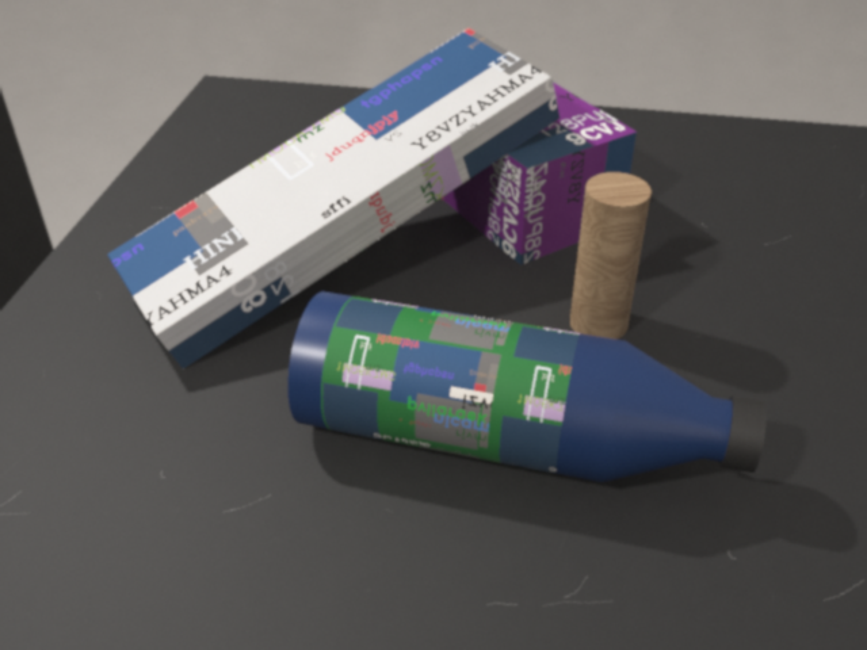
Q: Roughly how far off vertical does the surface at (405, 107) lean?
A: 72 deg
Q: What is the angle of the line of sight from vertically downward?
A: 50 deg
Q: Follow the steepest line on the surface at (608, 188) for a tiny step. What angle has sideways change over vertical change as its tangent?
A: 90 deg
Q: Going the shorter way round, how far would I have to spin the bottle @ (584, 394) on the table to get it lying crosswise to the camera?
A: 15 deg
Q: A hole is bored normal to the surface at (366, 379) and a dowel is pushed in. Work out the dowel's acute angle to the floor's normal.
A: 56 deg
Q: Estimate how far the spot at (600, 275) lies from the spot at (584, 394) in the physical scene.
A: 10.0 cm
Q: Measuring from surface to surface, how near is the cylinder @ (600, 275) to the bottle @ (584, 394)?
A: 5.0 cm
